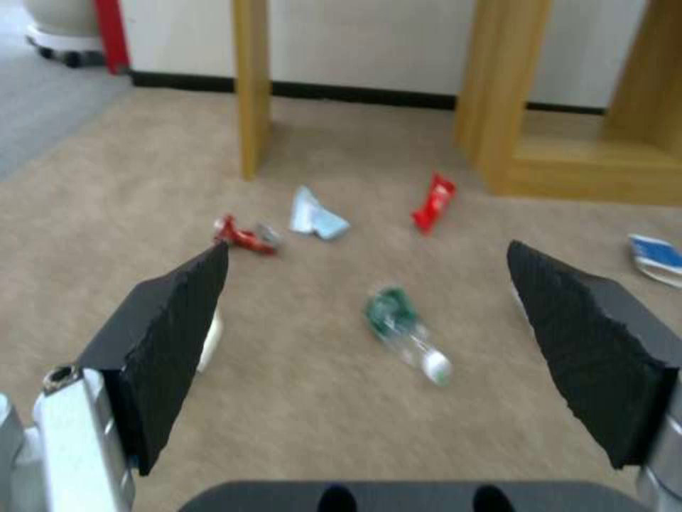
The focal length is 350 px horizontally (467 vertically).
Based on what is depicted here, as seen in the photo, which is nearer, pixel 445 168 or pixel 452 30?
pixel 445 168

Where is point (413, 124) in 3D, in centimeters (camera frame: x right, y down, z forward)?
(28.0, -37.4, 130.5)

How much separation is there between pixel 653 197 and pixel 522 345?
29.36 inches

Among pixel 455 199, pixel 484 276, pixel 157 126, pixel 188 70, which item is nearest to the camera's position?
pixel 484 276

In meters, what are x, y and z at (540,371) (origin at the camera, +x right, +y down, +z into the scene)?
(0.314, 0.139, 0.524)

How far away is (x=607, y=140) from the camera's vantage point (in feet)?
3.408

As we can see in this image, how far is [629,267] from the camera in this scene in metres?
0.739

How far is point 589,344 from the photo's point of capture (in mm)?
85

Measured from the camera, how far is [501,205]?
0.898m

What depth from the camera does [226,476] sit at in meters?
0.391

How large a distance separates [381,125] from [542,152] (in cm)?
55.0

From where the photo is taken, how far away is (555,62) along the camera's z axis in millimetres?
1408

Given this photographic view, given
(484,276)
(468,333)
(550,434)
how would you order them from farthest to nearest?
1. (484,276)
2. (468,333)
3. (550,434)

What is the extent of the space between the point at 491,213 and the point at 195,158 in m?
0.814

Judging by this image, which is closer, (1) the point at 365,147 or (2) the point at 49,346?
(2) the point at 49,346

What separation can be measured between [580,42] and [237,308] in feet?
5.215

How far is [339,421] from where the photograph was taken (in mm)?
446

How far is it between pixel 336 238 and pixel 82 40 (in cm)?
150.3

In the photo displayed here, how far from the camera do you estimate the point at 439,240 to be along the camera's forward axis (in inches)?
29.92

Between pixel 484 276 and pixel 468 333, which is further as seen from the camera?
pixel 484 276

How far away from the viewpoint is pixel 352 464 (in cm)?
40.9

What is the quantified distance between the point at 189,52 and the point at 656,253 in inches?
60.84

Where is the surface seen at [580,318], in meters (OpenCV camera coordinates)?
(0.063, 0.013, 0.088)
